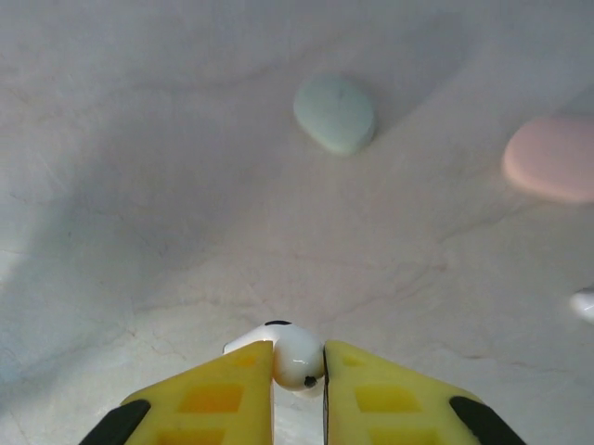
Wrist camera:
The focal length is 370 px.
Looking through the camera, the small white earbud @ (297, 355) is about 8.7 centimetres away.
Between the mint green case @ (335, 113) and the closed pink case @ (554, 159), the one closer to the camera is the closed pink case.
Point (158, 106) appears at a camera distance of 32.0 centimetres.
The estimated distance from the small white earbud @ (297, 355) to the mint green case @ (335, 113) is 18.5 centimetres.
